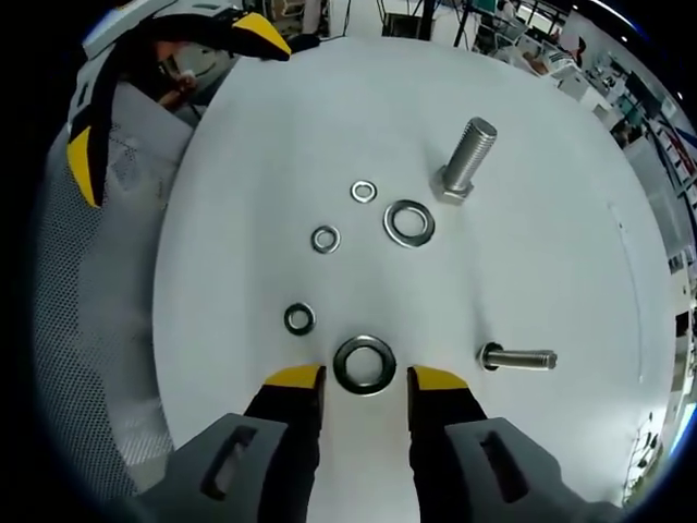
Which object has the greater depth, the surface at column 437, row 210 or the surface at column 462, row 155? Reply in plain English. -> For the surface at column 437, row 210 versus the surface at column 462, row 155, the deeper object is the surface at column 437, row 210.
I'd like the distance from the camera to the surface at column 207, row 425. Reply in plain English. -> The distance from the camera to the surface at column 207, row 425 is 10.5 centimetres.
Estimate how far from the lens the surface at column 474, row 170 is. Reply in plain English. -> The depth of the surface at column 474, row 170 is 12.7 centimetres.
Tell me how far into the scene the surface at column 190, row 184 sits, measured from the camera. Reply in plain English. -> Seen from the camera, the surface at column 190, row 184 lies at a depth of 16.2 centimetres.
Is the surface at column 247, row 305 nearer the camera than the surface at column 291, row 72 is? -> Yes.
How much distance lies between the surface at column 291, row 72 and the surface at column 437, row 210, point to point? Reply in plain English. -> Measured point to point, the surface at column 291, row 72 and the surface at column 437, row 210 are 27.8 centimetres apart.
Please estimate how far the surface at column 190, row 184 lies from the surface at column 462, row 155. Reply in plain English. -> Between the surface at column 190, row 184 and the surface at column 462, row 155, the distance is 22.2 centimetres.
